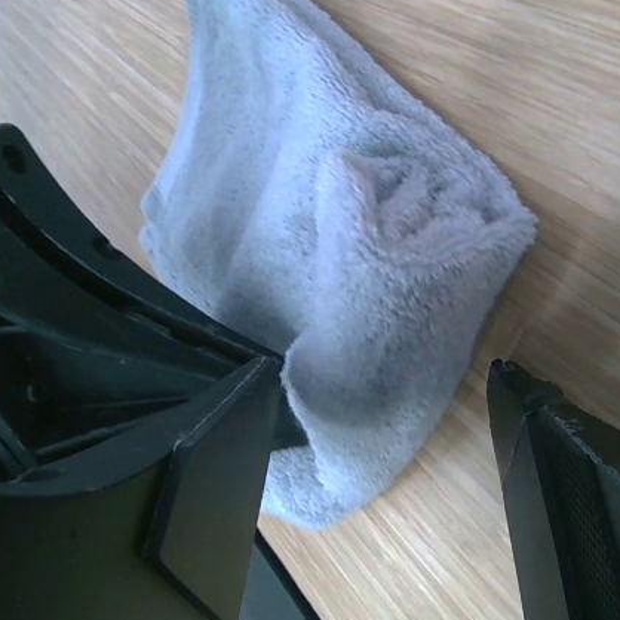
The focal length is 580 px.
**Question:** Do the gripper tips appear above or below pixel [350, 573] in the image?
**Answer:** above

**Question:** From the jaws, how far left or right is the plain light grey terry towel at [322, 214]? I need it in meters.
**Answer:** 0.015m left

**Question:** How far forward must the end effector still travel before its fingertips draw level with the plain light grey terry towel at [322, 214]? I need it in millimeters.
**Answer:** 32mm

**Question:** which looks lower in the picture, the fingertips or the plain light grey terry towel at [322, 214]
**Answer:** the fingertips

